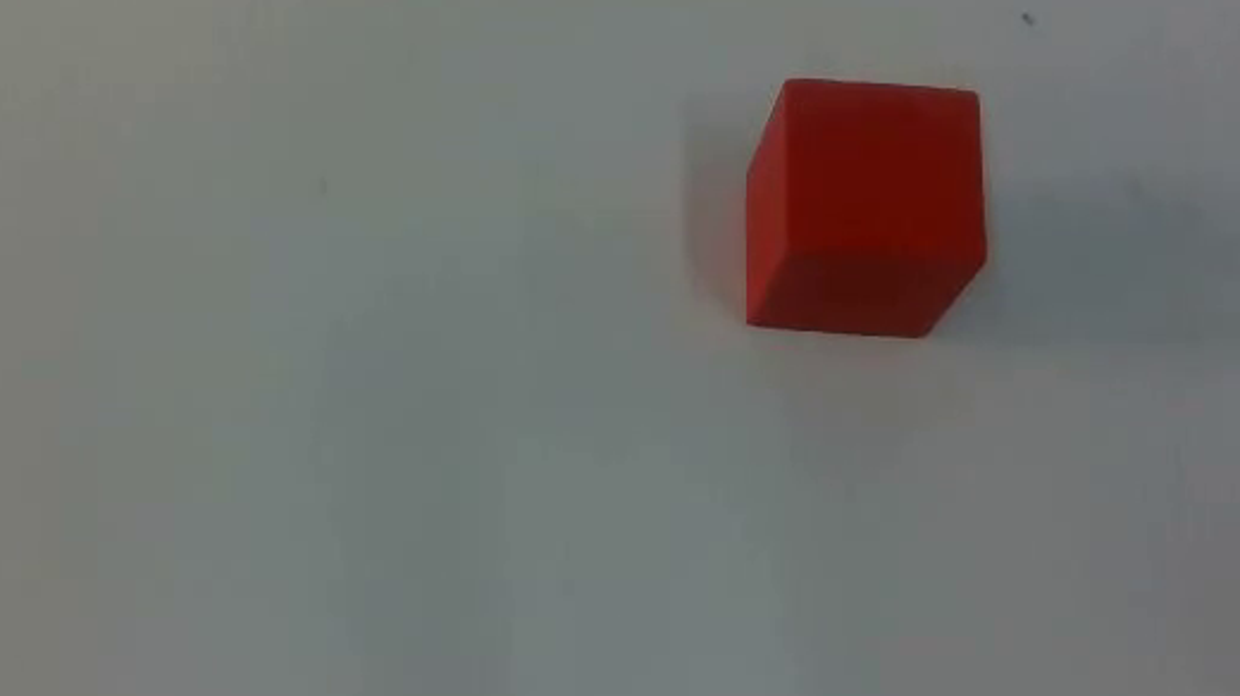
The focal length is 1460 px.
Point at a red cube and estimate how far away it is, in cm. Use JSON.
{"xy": [864, 196], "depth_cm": 35.4}
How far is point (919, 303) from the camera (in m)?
0.37
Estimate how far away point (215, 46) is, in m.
0.41
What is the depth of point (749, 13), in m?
0.43
